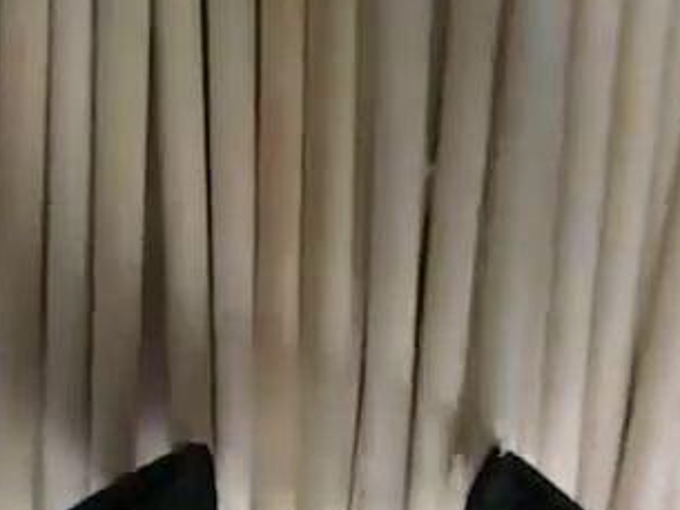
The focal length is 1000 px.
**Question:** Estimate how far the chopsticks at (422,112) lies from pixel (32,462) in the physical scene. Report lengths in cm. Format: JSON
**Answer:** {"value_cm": 6.8}

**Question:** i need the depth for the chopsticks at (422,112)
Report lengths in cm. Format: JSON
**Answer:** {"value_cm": 12.5}

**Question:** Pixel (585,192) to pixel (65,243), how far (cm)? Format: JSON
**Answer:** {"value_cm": 6.5}

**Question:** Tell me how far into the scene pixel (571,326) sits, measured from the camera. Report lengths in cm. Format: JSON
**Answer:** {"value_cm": 13.4}

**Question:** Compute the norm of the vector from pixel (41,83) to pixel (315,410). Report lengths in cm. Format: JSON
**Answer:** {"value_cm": 5.4}

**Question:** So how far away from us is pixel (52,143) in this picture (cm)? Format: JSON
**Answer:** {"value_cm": 12.1}

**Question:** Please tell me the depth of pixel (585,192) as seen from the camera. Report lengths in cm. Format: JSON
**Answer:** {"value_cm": 13.0}

